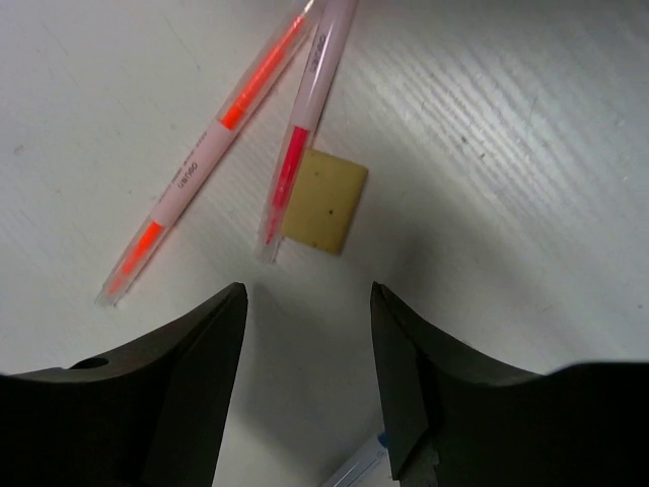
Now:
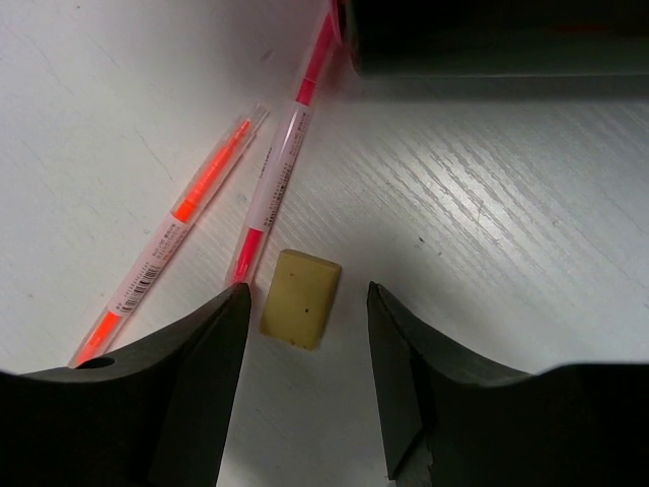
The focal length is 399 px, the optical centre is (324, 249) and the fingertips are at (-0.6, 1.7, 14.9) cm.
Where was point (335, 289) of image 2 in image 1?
[361, 191]
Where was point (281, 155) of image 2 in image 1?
[325, 51]
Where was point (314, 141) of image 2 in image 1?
[360, 30]
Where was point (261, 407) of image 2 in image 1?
[284, 309]
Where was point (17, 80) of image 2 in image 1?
out of view
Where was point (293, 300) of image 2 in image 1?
[317, 201]
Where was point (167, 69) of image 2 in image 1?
out of view
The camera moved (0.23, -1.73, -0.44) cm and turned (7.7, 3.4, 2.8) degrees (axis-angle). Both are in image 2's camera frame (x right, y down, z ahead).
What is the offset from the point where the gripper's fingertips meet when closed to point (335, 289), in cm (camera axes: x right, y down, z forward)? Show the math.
In image 1: (361, 191)
Lens distortion: small
With the camera's turn undone = (361, 191) rotated by (-7.7, -3.4, -2.8) degrees = (335, 244)
Parallax in y = 244 − 289 = -45 px
Pixels from centre = 244 − 249 = -5 px
Depth = (focal length × move down − pixels from centre × move ahead) ÷ parallax = (399 × (-1.73) − (-5) × (-0.44)) ÷ (-45) = (-690.27 − 2.2) ÷ (-45) = -692.47 ÷ (-45) = 15.4 cm
Right of the camera = (x − centre x) × depth ÷ focal length = (335 − 324) × 15.4 ÷ 399 = 0.4 cm
Down from the camera = (y − centre y) × depth ÷ focal length = (289 − 249) × 15.4 ÷ 399 = 1.5 cm
From the fingertips = (right, down, depth) − fingertips = (0.4, 1.5, 15.4) − (-0.6, 1.7, 14.9) = (1.0, -0.2, 0.5) cm
Between the fingers? yes
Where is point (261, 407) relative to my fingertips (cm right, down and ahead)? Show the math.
In image 1: (284, 309)
Lens distortion: small
With the camera's turn undone = (284, 309) rotated by (-7.7, -3.4, -2.8) degrees = (263, 369)
Parallax in y = 369 − 407 = -38 px
Pixels from centre = 369 − 249 = 120 px
Depth = (focal length × move down − pixels from centre × move ahead) ÷ parallax = (399 × (-1.73) − 120 × (-0.44)) ÷ (-38) = (-690.27 − (-52.8)) ÷ (-38) = -637.47 ÷ (-38) = 16.8 cm
Right of the camera = (x − centre x) × depth ÷ focal length = (261 − 324) × 16.8 ÷ 399 = -2.7 cm
Down from the camera = (y − centre y) × depth ÷ focal length = (407 − 249) × 16.8 ÷ 399 = 6.7 cm
From the fingertips = (right, down, depth) − fingertips = (-2.7, 6.7, 16.8) − (-0.6, 1.7, 14.9) = (-2.1, 5.0, 1.9) cm
Between the fingers? no
